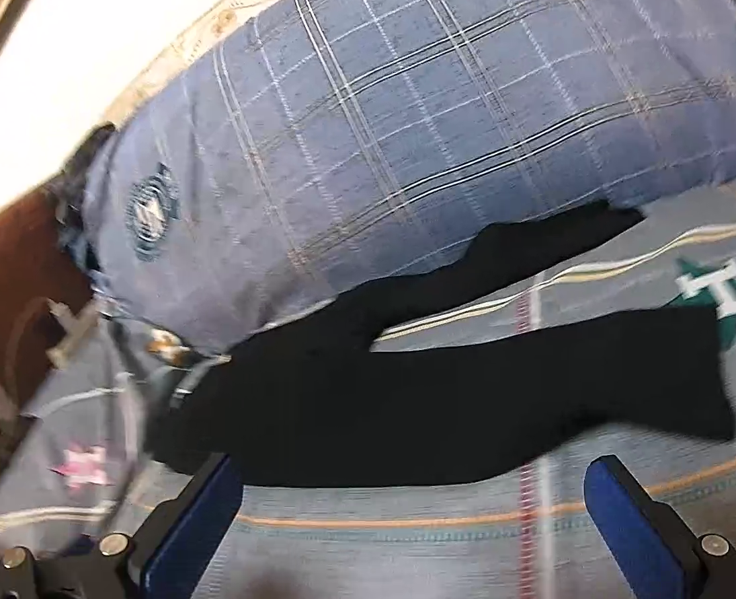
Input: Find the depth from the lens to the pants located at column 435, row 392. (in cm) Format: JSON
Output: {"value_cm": 28}
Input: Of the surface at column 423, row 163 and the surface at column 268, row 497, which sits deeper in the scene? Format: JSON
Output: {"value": "surface at column 423, row 163"}
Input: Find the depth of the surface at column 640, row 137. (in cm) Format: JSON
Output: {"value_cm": 38}
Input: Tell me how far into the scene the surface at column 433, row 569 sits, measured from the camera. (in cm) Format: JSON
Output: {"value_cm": 19}
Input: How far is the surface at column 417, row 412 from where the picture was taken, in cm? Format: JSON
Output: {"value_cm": 27}
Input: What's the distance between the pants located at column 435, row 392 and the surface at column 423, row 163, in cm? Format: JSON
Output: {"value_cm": 30}
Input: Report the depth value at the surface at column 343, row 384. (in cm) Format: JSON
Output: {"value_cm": 34}
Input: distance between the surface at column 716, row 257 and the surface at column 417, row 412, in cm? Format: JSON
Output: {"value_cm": 27}
